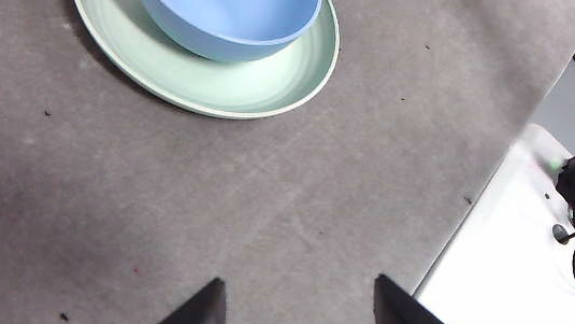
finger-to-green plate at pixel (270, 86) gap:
0.271 m
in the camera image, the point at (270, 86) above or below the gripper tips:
above
